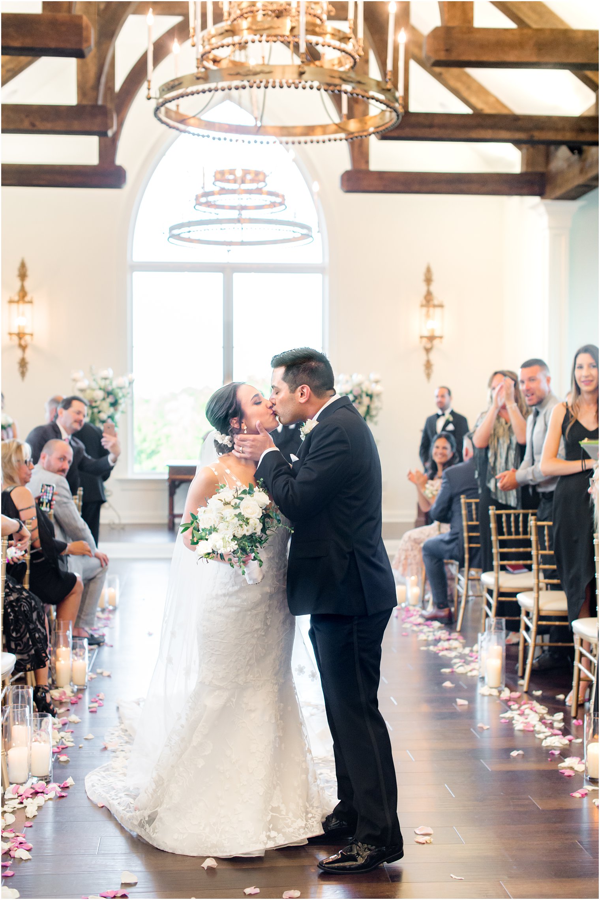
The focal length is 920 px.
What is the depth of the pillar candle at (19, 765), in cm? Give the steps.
Endpoints: (18, 746), (18, 783)
Actual size ≈ 15.7 cm
Size in the image = 783 - 746 = 37 px
Distance from the camera = focal length * actual size / size in the image = 920 * 15.7 / 37 = 390.4 cm
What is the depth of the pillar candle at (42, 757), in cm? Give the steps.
Endpoints: (41, 742), (41, 777)
Actual size ≈ 15.2 cm
Size in the image = 777 - 742 = 35 px
Distance from the camera = focal length * actual size / size in the image = 920 * 15.2 / 35 = 399.5 cm
